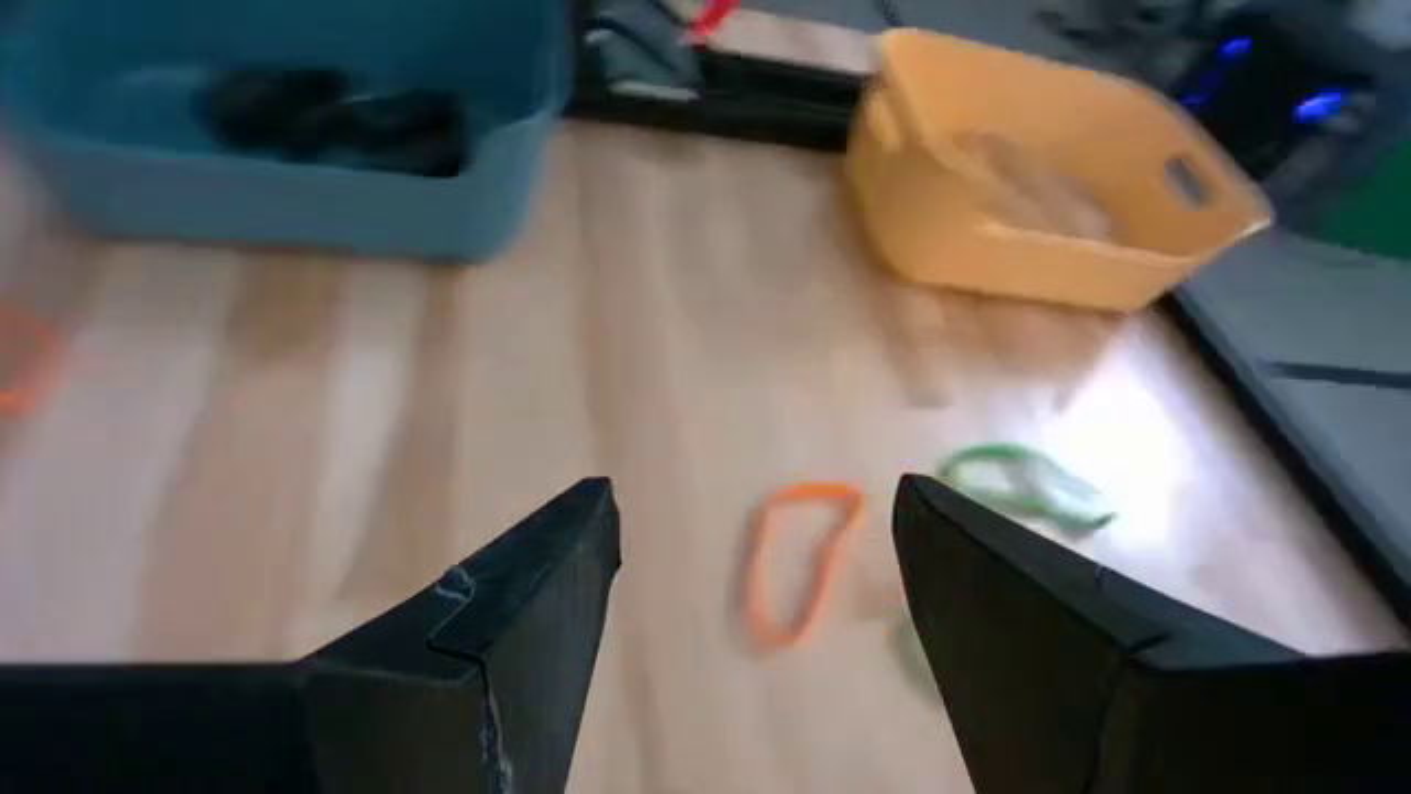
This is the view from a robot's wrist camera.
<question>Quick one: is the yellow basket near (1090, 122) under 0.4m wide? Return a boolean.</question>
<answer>true</answer>
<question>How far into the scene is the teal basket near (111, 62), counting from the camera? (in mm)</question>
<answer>Somewhere near 312mm.</answer>
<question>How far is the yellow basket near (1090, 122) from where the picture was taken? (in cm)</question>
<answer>It's 44.9cm away.</answer>
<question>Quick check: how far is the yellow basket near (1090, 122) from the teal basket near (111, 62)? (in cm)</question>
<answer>About 52.4cm.</answer>
